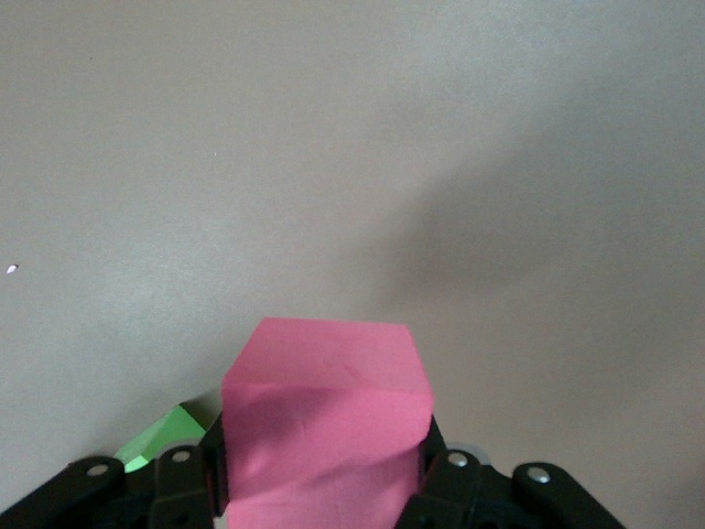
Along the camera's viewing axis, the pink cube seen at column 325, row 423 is 11.9 cm out.
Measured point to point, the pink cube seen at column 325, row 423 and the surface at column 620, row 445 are 32.2 cm apart.
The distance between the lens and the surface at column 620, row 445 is 33.5 cm.
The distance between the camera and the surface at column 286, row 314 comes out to 31.1 cm.
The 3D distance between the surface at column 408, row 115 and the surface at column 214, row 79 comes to 13.0 cm.
